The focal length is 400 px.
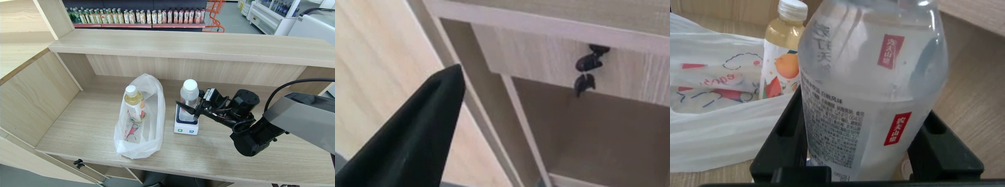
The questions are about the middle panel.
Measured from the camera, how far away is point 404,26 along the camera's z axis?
0.47 metres

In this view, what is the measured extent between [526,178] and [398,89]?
16.94 inches

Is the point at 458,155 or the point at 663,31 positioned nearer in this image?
the point at 663,31

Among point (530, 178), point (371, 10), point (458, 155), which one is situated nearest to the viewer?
point (371, 10)

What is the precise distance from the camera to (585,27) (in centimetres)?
37.5

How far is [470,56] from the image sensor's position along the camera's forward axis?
547 mm

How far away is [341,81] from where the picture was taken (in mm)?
656

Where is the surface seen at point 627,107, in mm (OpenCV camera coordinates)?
(317, 38, 977)

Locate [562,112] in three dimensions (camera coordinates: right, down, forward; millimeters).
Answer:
(142, 47, 933)

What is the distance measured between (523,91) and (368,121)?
31.2 cm

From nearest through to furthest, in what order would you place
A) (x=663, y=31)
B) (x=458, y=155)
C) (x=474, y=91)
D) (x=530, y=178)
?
(x=663, y=31)
(x=474, y=91)
(x=458, y=155)
(x=530, y=178)

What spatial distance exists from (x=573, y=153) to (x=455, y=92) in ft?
2.78

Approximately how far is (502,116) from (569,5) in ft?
1.15

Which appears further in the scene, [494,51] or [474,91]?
[474,91]

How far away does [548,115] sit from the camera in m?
0.81

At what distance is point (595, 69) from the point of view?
45.1 cm

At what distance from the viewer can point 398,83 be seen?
60.6 centimetres

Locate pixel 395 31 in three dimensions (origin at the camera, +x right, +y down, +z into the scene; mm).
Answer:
(-118, -71, 483)

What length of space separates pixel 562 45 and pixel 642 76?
0.10 metres

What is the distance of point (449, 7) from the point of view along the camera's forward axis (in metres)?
0.43

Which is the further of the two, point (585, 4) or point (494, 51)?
point (494, 51)

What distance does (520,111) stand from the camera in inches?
26.54

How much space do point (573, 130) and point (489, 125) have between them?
0.35 m
